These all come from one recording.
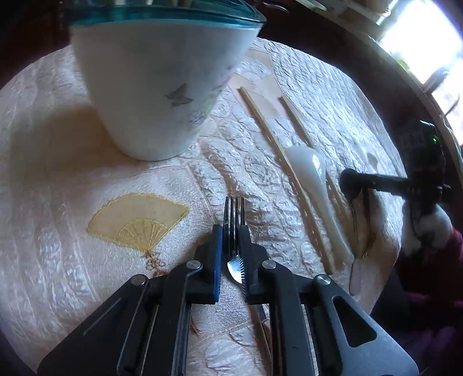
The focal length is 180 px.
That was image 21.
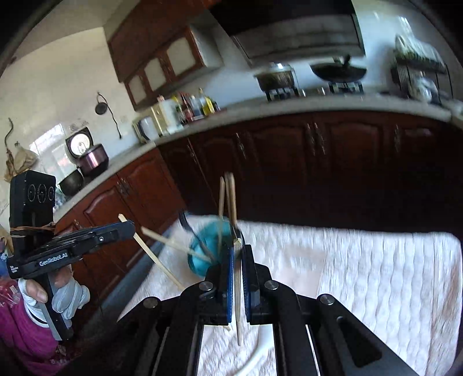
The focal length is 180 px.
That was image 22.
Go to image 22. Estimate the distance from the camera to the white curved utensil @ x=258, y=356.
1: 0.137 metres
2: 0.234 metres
2: 0.234 metres
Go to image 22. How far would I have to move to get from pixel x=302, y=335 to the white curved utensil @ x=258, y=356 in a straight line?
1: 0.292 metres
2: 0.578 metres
1: 0.292 metres
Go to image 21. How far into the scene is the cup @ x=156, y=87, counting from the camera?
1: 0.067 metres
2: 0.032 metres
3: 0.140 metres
1: 0.067 metres
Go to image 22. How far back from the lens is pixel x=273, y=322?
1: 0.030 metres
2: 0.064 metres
2: 0.064 metres
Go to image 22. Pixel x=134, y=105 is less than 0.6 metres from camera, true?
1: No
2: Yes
1: No
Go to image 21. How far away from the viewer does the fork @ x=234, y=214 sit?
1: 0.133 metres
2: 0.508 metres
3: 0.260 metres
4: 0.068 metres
1: 0.133 metres
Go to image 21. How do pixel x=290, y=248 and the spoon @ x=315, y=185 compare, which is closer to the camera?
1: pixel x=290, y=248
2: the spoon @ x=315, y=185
1: pixel x=290, y=248
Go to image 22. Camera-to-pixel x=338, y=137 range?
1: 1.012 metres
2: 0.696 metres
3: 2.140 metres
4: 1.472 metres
2: 0.696 metres
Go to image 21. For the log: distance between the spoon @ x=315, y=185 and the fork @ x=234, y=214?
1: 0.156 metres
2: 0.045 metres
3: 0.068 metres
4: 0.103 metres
4: 0.103 metres
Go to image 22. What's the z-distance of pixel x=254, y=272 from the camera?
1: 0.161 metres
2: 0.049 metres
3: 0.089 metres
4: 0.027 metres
3: 0.089 metres
